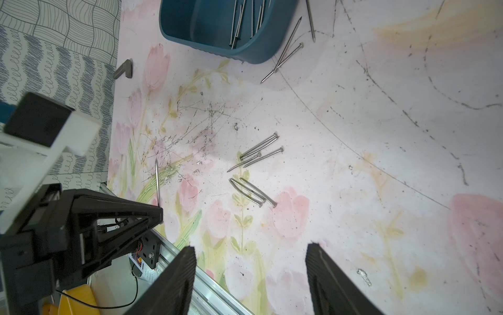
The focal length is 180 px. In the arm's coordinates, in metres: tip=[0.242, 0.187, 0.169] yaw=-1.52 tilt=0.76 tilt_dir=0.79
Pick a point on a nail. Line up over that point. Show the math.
Nail: at (280, 150)
Going straight down, the gripper lands at: (316, 203)
Gap right in the image ≈ -0.048 m
Gap up in the image ≈ 0.067 m
Image right, in the arm's axes = (cos(yaw), sin(yaw)) = (cos(-1.52), sin(-1.52)) = (0.051, -0.999)
Image up, in the arm's axes = (-sin(yaw), cos(yaw)) = (0.999, 0.051)
Move = gap right × image right + gap up × image up = -0.048 × (0.051, -0.999) + 0.067 × (0.999, 0.051) = (0.064, 0.051) m
New position = tip + move = (0.242, 0.187) + (0.064, 0.051) = (0.306, 0.238) m
Length of the move = √(0.064² + 0.051²) = 0.082 m
Lined up before the move (within 0.02 m)? 0.082 ≥ 0.02, so no
